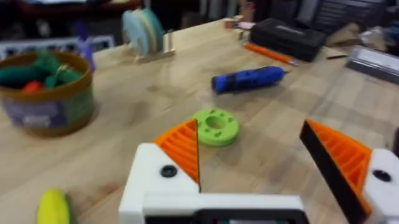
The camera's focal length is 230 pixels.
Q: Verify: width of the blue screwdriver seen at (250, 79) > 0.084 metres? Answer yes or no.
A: No
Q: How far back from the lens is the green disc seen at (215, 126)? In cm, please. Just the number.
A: 43.6
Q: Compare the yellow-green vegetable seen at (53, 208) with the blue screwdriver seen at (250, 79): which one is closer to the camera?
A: yellow-green vegetable
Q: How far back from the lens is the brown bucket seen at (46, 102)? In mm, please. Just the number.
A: 326
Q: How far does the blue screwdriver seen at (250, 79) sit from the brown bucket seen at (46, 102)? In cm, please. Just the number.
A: 41.1
